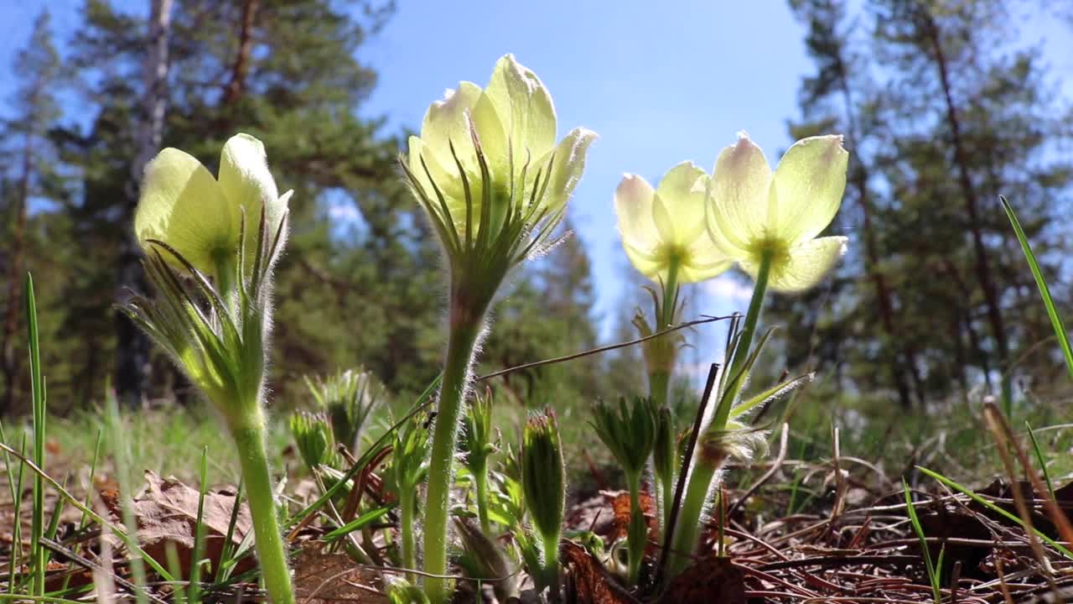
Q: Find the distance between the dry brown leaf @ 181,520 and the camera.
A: 296 mm
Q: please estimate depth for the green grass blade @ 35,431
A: 244 mm
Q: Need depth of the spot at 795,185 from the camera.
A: 255 mm
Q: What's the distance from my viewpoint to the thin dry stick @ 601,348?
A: 242 mm
